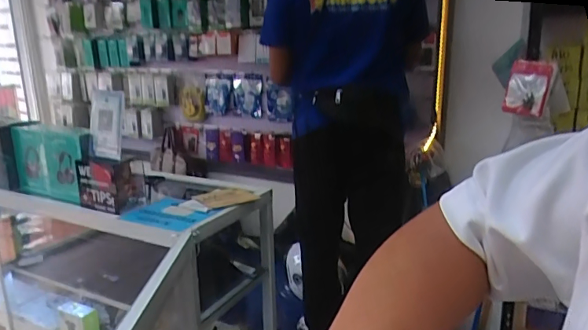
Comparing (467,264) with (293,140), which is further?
(293,140)

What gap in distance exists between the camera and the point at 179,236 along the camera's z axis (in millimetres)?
1055

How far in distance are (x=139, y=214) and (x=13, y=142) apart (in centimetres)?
54.2

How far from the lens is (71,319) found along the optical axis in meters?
1.346

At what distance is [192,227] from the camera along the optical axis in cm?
109.2

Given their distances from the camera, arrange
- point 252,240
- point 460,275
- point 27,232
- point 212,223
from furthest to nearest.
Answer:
point 252,240 → point 27,232 → point 212,223 → point 460,275

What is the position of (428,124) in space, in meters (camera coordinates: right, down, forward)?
(0.581, -0.176, 1.976)

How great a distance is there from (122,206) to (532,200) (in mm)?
1108

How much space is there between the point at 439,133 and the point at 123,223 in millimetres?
1168

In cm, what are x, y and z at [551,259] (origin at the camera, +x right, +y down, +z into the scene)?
(18.4, 6.8, 32.6)

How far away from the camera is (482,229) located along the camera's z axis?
1.197 feet

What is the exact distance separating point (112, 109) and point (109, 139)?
3.97 inches

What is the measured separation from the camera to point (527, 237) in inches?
12.88

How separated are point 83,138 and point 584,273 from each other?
1364 millimetres

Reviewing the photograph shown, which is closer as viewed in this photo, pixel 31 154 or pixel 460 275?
pixel 460 275

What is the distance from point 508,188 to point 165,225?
0.933 metres

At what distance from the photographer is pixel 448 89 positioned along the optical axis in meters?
1.644

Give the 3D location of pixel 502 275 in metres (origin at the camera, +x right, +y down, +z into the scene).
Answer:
(0.167, 0.088, 0.364)

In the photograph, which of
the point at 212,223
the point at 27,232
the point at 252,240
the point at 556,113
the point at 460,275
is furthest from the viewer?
the point at 252,240

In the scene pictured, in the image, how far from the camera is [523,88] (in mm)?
1327

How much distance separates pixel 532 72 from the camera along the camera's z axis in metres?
1.327

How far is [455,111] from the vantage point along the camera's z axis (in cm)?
172.9

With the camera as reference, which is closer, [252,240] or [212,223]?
[212,223]
